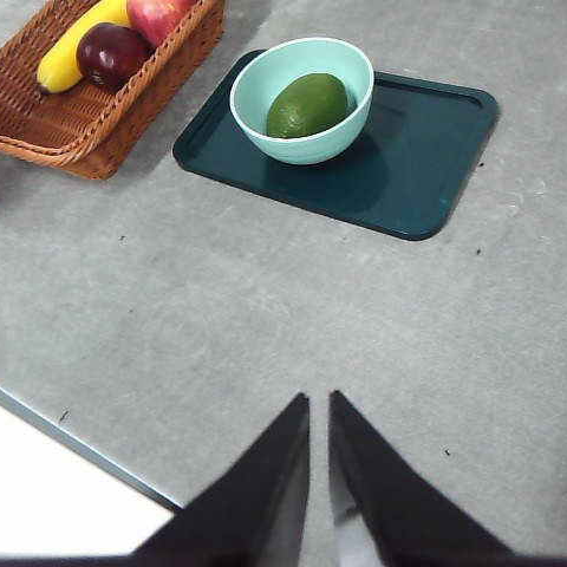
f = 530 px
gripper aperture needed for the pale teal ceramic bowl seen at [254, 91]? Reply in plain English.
That'd be about 11.4cm.
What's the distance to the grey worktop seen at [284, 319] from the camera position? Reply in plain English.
40.1cm.
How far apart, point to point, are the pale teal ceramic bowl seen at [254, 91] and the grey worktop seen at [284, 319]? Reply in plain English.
It comes to 20.3cm.
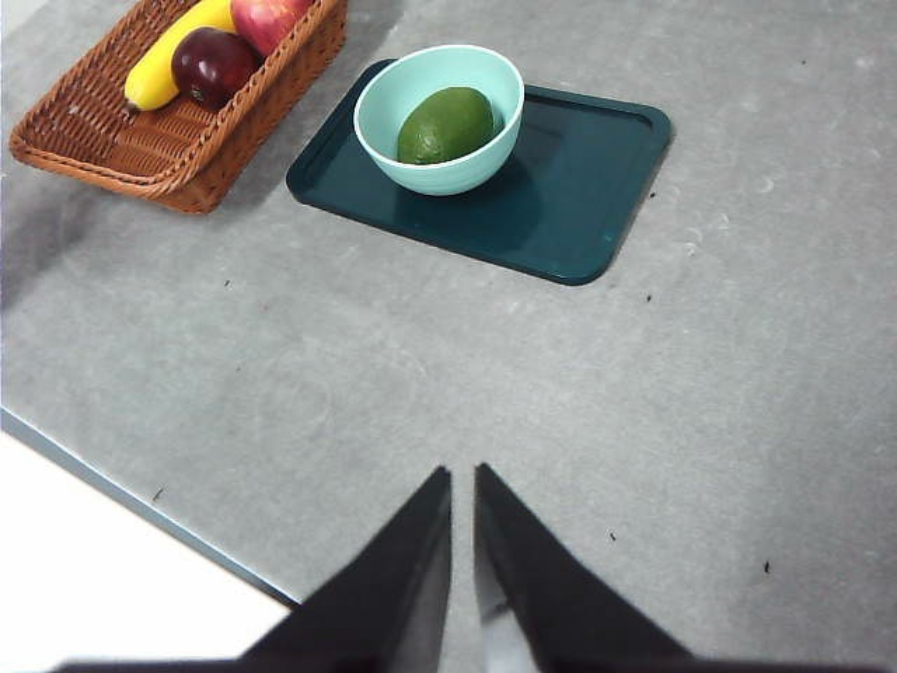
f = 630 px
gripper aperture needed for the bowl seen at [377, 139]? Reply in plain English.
That'd be about 11.4cm.
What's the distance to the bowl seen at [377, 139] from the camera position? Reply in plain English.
45.1cm.
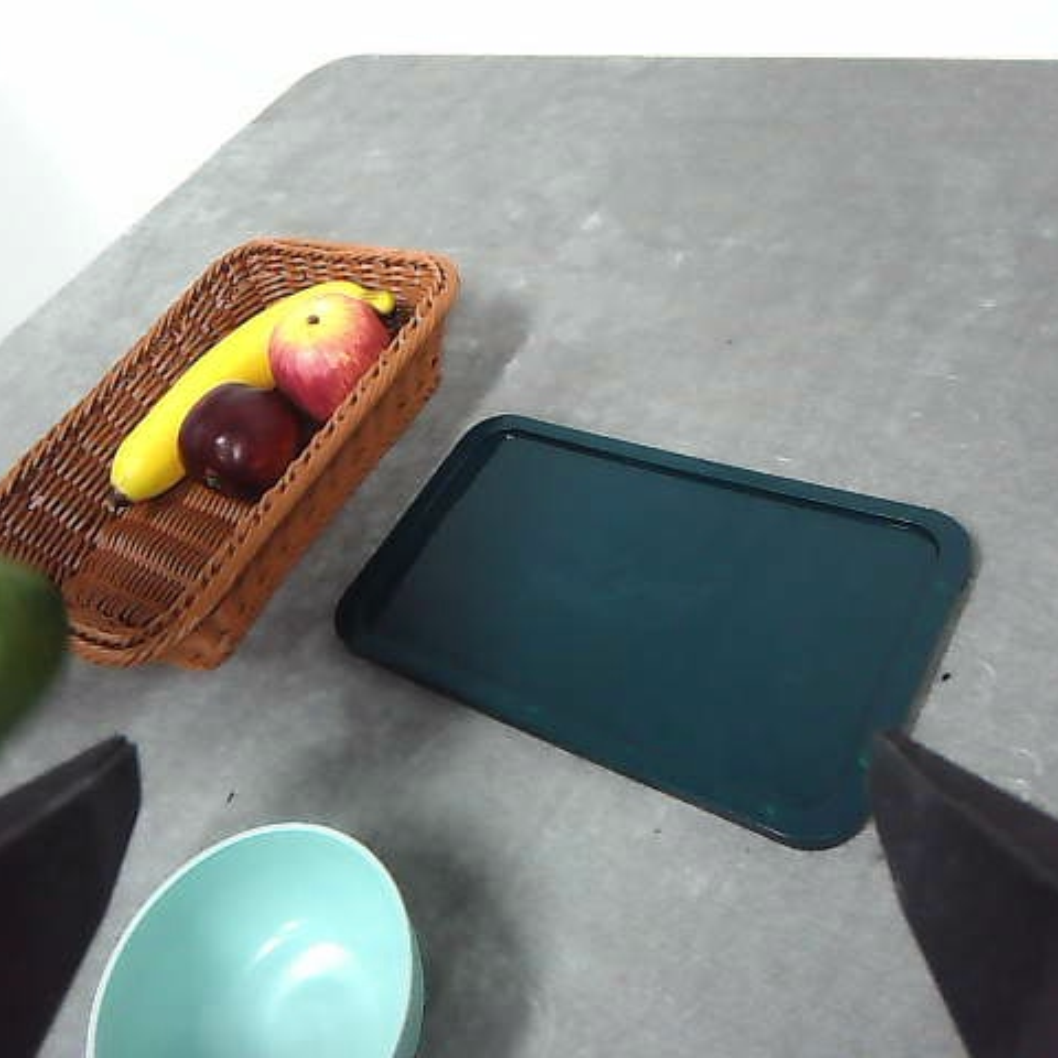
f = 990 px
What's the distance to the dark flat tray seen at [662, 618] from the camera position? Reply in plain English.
44.7cm.
